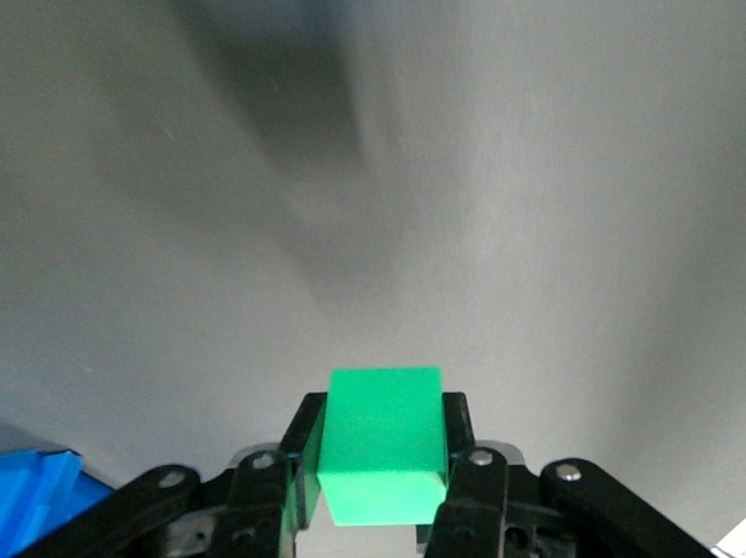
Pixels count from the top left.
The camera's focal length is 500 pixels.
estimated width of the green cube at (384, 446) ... 3 centimetres.
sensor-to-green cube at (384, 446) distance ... 13 centimetres.
